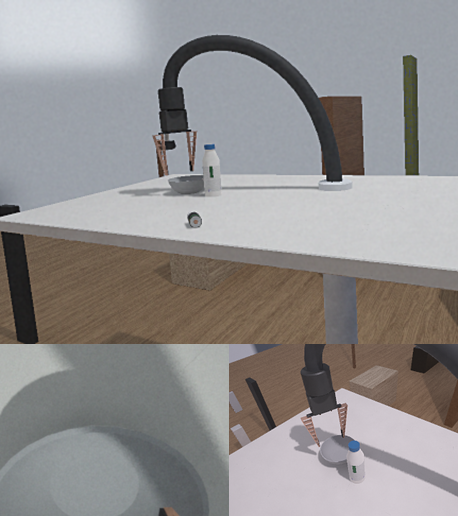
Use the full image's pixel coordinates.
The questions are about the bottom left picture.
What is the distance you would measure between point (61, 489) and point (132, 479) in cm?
5.2

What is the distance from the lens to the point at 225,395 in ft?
0.460

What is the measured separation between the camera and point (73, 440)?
0.120m

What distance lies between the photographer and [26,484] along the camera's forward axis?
0.407ft

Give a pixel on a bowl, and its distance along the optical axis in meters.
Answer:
(91, 505), 0.154 meters

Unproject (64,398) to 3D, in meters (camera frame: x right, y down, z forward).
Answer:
(-0.032, -0.020, 0.127)

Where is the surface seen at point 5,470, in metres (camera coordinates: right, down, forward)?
(-0.053, 0.020, 0.092)

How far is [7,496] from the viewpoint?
11.1 centimetres

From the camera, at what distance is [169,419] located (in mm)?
141

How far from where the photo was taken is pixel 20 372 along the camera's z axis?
0.386 ft

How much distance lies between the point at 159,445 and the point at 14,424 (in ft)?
0.304

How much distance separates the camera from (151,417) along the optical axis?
0.139 m

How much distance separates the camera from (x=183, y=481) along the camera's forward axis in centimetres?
12.0
